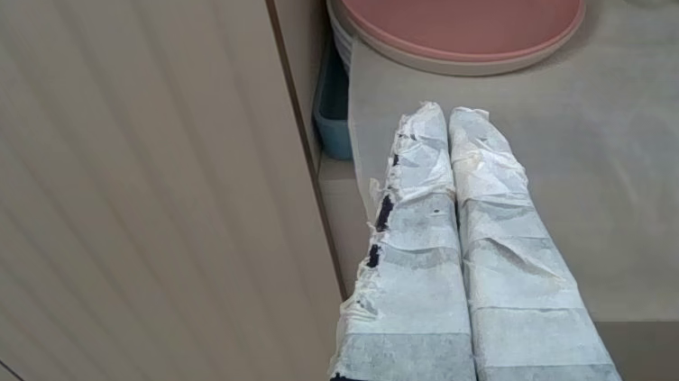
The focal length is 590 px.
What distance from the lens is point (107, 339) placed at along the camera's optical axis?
60.1cm

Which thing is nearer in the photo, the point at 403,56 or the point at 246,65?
the point at 246,65

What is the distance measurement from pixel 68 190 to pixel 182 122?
11.9 cm

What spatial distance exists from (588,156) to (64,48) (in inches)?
13.30

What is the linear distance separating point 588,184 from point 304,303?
0.264 m

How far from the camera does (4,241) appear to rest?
0.493 meters

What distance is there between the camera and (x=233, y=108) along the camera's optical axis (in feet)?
1.198

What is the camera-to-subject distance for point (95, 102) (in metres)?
0.372

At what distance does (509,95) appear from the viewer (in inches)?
15.59

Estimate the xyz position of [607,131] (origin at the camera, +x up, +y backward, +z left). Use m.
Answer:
(0.041, -0.388, -0.186)

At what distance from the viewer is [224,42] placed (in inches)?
13.01

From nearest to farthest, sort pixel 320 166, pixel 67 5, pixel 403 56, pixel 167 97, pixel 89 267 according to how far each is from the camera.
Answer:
pixel 67 5, pixel 167 97, pixel 403 56, pixel 320 166, pixel 89 267

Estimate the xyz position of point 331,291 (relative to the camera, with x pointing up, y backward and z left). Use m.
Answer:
(-0.086, -0.512, 0.005)

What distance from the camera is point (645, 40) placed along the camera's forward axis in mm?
417

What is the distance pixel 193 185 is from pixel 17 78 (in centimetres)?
12.3

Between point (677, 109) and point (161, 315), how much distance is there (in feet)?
1.522

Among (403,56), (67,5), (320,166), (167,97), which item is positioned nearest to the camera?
(67,5)

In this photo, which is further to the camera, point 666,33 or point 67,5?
point 666,33

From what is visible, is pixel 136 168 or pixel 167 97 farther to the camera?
pixel 136 168

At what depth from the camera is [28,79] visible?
0.364 metres

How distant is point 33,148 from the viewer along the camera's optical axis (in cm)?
40.8

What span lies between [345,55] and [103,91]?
0.558 ft

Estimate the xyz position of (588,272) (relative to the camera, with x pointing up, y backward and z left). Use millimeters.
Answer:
(-67, -465, -204)
